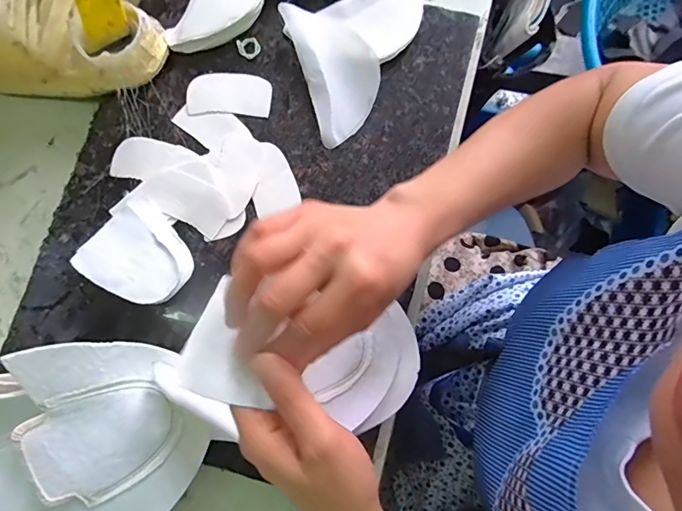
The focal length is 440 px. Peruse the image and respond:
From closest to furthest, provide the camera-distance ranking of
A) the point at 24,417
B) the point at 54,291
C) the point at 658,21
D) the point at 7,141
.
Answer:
1. the point at 24,417
2. the point at 54,291
3. the point at 7,141
4. the point at 658,21

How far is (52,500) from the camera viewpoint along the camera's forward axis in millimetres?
349

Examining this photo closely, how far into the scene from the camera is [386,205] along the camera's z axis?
0.302 meters

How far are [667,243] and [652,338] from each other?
0.056m

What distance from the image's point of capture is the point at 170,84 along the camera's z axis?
454mm

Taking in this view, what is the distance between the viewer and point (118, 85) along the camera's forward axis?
438 mm

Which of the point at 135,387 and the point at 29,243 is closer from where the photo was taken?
the point at 135,387

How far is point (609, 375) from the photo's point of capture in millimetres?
251

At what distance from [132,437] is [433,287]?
1.172 ft

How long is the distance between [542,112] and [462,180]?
0.297ft

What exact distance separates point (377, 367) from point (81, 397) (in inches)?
9.60

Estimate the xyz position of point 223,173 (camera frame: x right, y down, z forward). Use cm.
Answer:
(-11.6, -8.1, 43.4)

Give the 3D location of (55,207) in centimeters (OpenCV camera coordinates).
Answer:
(-29.1, -4.9, 44.9)

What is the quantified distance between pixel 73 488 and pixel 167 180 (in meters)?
0.274

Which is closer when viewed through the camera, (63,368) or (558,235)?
(63,368)

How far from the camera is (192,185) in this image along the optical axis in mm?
430

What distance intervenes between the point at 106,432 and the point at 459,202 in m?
0.330

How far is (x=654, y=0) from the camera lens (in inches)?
31.34

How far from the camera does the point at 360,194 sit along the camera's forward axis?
1.411ft

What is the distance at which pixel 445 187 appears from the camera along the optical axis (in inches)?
12.41

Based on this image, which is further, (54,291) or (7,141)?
(7,141)

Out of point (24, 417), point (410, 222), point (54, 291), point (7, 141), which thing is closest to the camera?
point (410, 222)

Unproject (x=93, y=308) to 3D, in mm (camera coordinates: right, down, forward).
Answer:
(-232, 49, 414)
